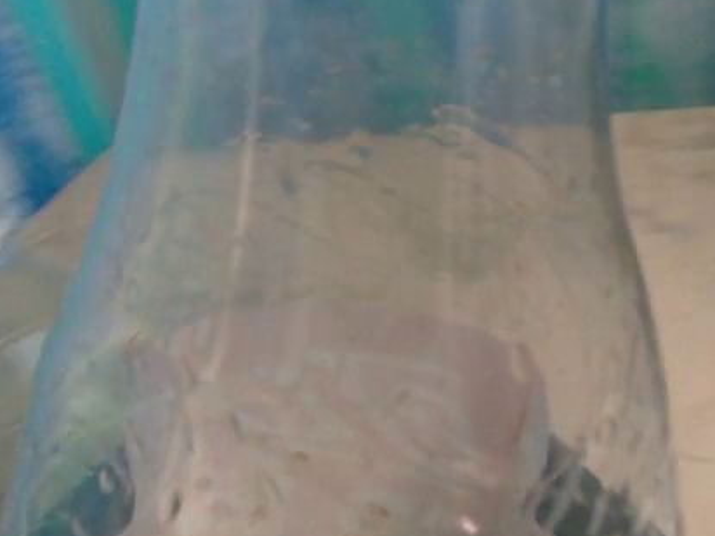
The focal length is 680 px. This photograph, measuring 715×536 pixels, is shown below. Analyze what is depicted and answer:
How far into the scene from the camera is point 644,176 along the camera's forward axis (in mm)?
516

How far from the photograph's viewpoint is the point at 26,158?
2.243ft

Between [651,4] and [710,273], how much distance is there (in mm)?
298

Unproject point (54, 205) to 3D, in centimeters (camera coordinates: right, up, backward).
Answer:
(-31.3, 6.5, -68.5)

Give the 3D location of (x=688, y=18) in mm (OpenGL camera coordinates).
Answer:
(293, 222, -595)

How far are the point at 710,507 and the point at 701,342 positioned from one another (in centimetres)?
10.4

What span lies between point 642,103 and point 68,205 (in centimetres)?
58.0

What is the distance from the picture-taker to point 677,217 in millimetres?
470

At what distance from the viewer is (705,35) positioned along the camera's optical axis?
23.65 inches

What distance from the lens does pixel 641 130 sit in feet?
1.877

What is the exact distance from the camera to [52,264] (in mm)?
588

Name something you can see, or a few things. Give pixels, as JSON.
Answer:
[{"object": "red-label bottle", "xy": [367, 333]}]

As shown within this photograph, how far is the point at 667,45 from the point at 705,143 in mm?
130

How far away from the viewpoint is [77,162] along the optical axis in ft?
2.472

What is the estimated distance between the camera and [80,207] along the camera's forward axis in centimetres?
67.1
